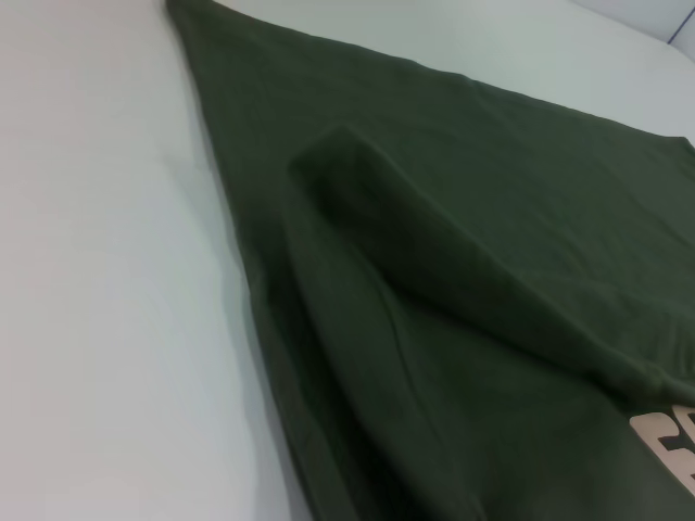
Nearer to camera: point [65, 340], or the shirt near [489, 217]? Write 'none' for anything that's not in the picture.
Should be point [65, 340].
